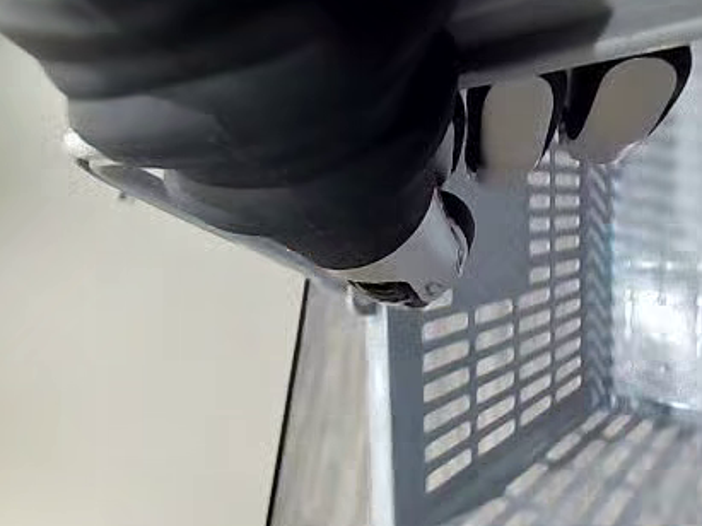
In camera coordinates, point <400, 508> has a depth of 26 cm.
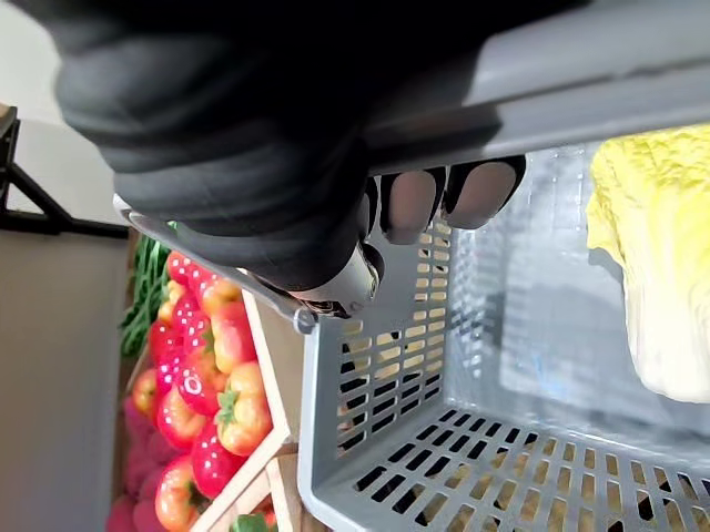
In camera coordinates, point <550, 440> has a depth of 26 cm.
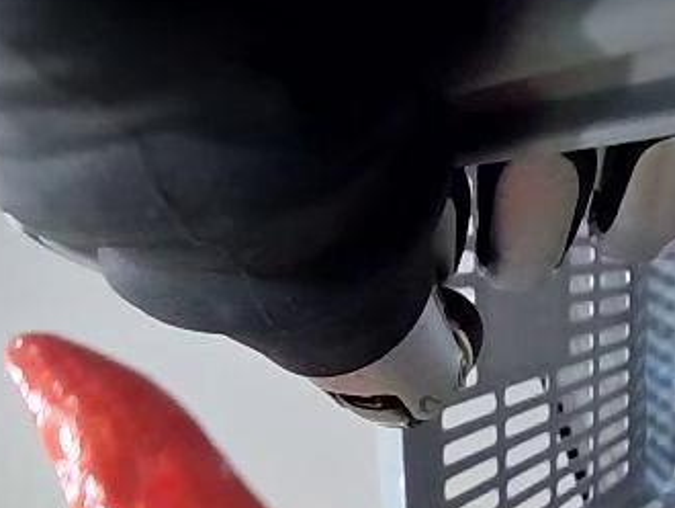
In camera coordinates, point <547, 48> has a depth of 6 cm.
